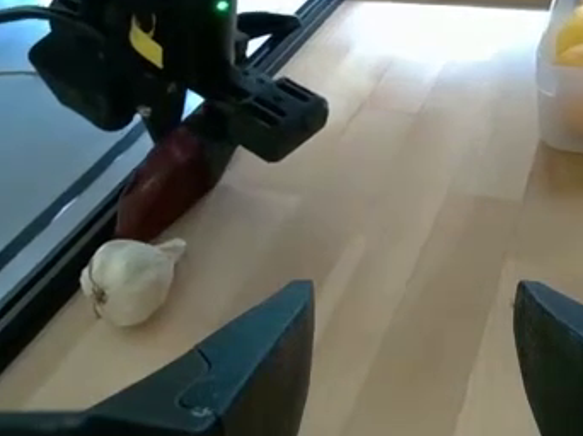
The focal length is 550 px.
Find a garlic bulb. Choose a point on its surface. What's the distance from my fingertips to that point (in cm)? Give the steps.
Where the fingertips would meet: pixel (421, 304), depth ~ 11.0 cm
Garlic bulb: pixel (133, 278), depth ~ 29.4 cm
Forward = object depth - fingertip depth = 29.4 - 11.0 = 18.4 cm
Right of the fingertips ~ -13.6 cm
Down from the fingertips ~ 1.8 cm
Straight-line distance = sqrt(forward**2 + right**2 + down**2) = sqrt(18.4**2 + (-13.6)**2 + 1.8**2) = 23.0 cm
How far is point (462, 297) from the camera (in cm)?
30.2
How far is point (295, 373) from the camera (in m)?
0.087
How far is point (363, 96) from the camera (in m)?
0.460
